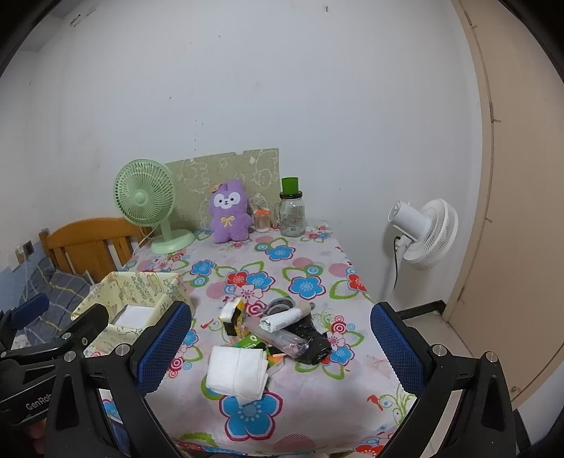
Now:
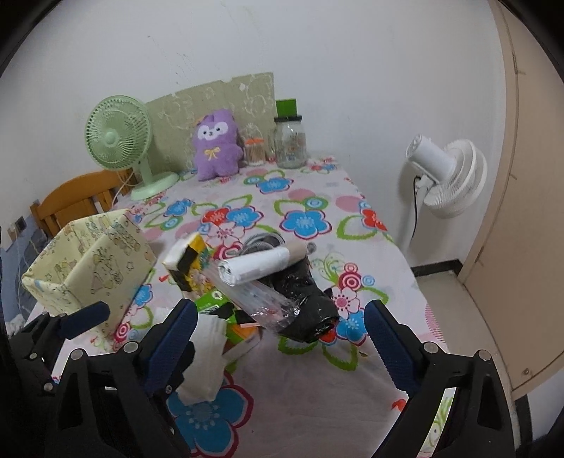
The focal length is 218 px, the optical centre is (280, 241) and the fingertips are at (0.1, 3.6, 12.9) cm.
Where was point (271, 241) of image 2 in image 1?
[287, 303]
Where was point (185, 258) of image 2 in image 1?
[234, 315]
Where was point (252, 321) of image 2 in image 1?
[280, 352]
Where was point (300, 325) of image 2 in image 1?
[309, 354]
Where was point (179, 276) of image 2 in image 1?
[230, 326]
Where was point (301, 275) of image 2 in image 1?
[307, 325]
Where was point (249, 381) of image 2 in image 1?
[278, 388]
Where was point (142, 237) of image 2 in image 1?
[187, 295]
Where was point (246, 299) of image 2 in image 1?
[277, 339]
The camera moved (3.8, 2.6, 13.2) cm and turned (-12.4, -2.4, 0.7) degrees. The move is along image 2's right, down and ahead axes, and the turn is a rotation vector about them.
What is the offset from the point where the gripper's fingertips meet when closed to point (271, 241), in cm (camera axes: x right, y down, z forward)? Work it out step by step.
Match in image 1: (287, 303)
Lens distortion: small
With the camera's turn undone = (287, 303) rotated by (12.4, 2.4, -0.7) degrees = (296, 254)
Disparity in x = 296 - 271 = 25 px
Pixels from centre = 296 - 280 = 16 px
Depth = (focal length * move right - pixels from centre * move ahead) / disparity = (218 * 3.8 - 16 * 13.2) / 25 = (828.4 - 211.2) / 25 = 617.2 / 25 = 24.7 cm
Right of the camera = (x - centre x) * depth / focal length = (271 - 280) * 24.7 / 218 = -1.0 cm
Down from the camera = (y - centre y) * depth / focal length = (241 - 241) * 24.7 / 218 = 0.0 cm
From the fingertips = (right, down, depth) - fingertips = (-1.0, 0.0, 24.7) - (0.1, 3.6, 12.9) = (-1.1, -3.6, 11.8) cm
If I closed now, would that point be between the fingertips? no
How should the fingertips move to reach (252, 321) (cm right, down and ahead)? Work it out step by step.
Match in image 1: (280, 352)
Lens distortion: small
With the camera's turn undone = (280, 352) rotated by (12.4, 2.4, -0.7) degrees = (290, 298)
Disparity in x = 290 - 252 = 38 px
Pixels from centre = 290 - 280 = 10 px
Depth = (focal length * move right - pixels from centre * move ahead) / disparity = (218 * 3.8 - 10 * 13.2) / 38 = (828.4 - 132) / 38 = 696.4 / 38 = 18.3 cm
Right of the camera ~ -2.5 cm
Down from the camera ~ 7.1 cm
From the fingertips = (right, down, depth) - fingertips = (-2.5, 7.1, 18.3) - (0.1, 3.6, 12.9) = (-2.6, 3.5, 5.4) cm
If I closed now, would that point be between the fingertips? no
